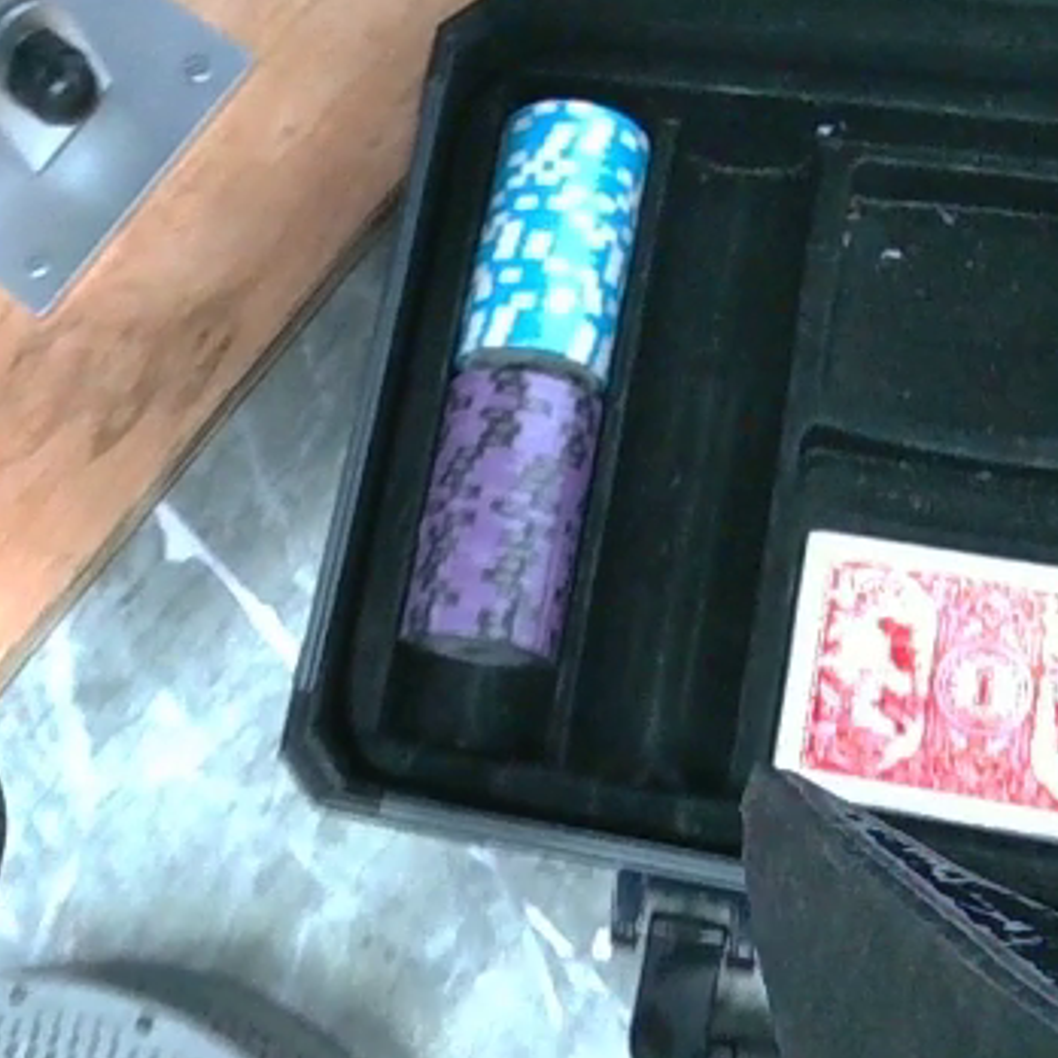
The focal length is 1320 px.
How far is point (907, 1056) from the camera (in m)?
0.100
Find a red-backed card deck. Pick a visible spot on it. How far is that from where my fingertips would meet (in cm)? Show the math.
Where the fingertips would meet: at (365, 792), depth ~ 14.9 cm
Red-backed card deck: at (983, 694), depth ~ 31.3 cm
Ahead = object depth - fingertip depth = 31.3 - 14.9 = 16.4 cm
Right of the fingertips ~ 14.1 cm
Down from the fingertips ~ -0.4 cm
Straight-line distance = sqrt(ahead**2 + right**2 + down**2) = sqrt(16.4**2 + 14.1**2 + (-0.4)**2) = 21.6 cm
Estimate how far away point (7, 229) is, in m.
0.385
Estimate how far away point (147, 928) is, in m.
0.358
